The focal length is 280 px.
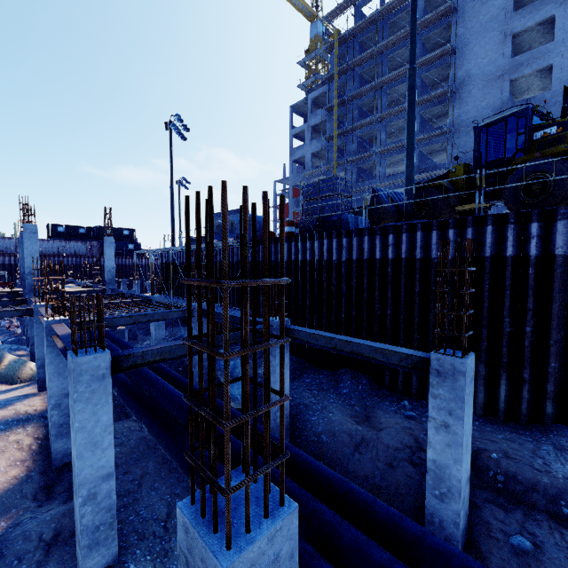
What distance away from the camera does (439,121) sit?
34.8 meters

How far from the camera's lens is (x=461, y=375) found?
16.8 feet

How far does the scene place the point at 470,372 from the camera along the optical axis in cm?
530

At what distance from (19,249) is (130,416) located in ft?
64.3

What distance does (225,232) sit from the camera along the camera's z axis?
1.55m

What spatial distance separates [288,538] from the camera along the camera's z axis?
1.93 m

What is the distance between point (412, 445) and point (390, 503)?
1.68m

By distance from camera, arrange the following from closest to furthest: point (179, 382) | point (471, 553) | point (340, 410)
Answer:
point (471, 553) → point (340, 410) → point (179, 382)

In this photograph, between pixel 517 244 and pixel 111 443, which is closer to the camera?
pixel 111 443

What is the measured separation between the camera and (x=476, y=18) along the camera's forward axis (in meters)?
27.9

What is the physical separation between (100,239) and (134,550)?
51549 mm

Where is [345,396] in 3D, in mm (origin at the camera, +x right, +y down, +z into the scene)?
(2372, 4318, 10922)

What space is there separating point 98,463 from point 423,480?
23.7 ft

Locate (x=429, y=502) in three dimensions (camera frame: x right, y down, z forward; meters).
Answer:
(2.87, 4.33, 5.62)

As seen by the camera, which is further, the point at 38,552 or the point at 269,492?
the point at 38,552

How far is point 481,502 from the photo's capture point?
20.3 feet

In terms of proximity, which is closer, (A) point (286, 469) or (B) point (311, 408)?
(A) point (286, 469)

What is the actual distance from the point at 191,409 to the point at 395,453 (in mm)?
7841

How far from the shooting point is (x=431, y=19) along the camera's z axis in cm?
2994

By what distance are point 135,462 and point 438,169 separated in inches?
1403

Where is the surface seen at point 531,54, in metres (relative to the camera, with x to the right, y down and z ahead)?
(21.89, -20.32, 25.16)

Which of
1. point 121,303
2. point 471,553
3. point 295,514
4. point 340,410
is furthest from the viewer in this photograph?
point 121,303

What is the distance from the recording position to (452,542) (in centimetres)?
535
